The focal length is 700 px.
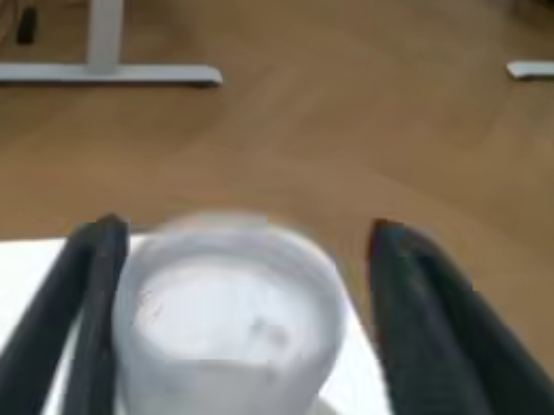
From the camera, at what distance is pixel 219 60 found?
180.9 centimetres

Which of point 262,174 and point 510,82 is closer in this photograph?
point 262,174

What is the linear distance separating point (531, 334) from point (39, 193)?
977 millimetres

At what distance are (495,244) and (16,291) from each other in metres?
1.381

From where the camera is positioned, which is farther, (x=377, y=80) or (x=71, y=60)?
(x=377, y=80)

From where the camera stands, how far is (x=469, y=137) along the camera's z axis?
1816mm

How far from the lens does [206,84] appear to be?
5.626ft

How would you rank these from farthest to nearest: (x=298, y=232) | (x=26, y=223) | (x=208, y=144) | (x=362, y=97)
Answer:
(x=362, y=97), (x=208, y=144), (x=298, y=232), (x=26, y=223)

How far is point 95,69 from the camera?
1575 millimetres

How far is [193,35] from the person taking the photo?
6.134 feet

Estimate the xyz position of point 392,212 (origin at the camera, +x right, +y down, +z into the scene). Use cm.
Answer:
(24.1, 1.5, 153.1)

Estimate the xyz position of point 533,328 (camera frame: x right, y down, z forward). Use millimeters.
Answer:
(482, 232, 1367)

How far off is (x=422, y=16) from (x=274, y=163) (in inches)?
37.59

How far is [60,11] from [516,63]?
128.2 cm

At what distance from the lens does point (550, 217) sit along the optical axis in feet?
5.413

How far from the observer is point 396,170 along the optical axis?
5.406ft

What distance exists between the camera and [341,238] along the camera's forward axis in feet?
4.691

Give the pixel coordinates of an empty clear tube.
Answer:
[232,343]
